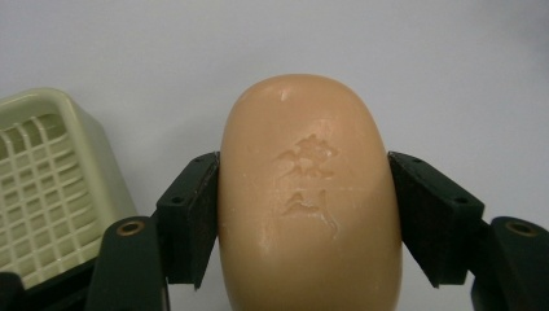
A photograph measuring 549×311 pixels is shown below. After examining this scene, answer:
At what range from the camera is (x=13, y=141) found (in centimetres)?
16.0

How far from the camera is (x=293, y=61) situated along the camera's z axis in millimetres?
216

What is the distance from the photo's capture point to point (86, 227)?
0.141 metres

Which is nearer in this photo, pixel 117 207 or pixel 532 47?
pixel 117 207

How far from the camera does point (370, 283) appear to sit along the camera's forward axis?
2.87 inches

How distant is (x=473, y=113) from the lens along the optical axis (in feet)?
0.667

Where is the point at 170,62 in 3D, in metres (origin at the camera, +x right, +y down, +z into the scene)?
(-0.078, -0.070, 0.210)

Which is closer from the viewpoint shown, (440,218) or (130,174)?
(440,218)

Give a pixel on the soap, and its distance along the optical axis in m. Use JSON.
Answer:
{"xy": [310, 200], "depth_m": 0.076}

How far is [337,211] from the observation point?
7.5 centimetres

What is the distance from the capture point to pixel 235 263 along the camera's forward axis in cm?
7.5

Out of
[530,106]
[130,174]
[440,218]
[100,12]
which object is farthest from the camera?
[100,12]

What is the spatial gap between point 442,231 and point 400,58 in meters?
0.190

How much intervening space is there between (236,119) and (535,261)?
7.9cm

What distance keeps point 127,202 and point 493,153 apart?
23.4cm

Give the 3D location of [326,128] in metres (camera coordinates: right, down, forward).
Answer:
(0.015, -0.008, 0.083)

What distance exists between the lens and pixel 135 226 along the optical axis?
0.067 m

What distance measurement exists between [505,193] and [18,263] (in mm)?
273
